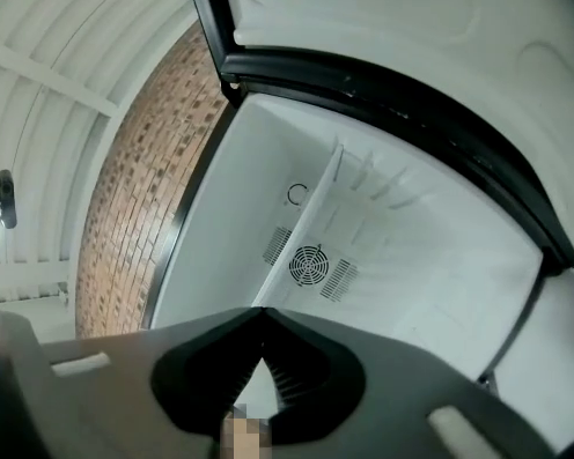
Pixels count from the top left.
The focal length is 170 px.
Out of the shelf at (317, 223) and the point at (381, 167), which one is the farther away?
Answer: The shelf at (317, 223)
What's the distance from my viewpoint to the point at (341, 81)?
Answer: Approx. 102 mm
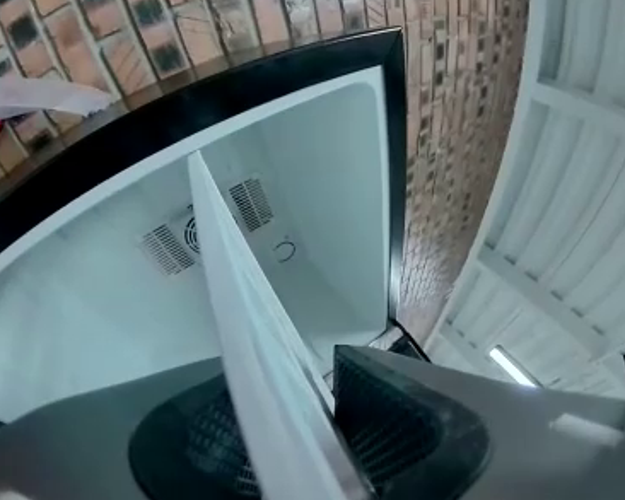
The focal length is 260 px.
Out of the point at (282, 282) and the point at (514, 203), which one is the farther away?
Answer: The point at (514, 203)
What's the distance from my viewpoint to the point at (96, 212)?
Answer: Approx. 272 mm
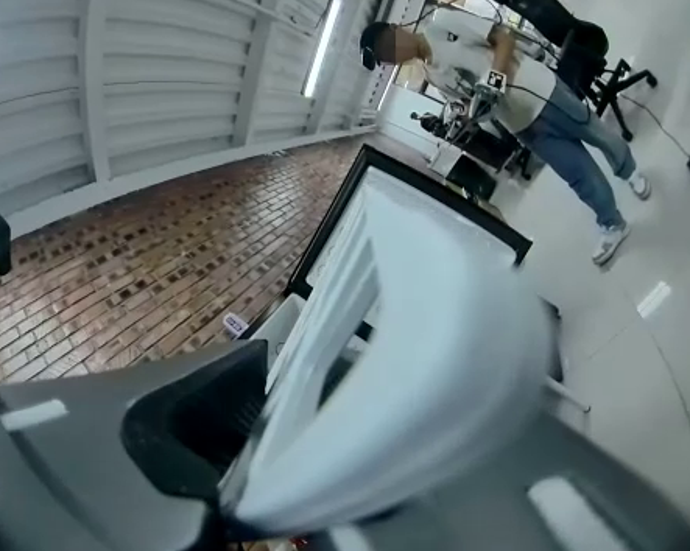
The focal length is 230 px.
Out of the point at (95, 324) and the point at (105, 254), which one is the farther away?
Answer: The point at (105, 254)
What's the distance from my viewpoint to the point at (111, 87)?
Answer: Approx. 711 mm
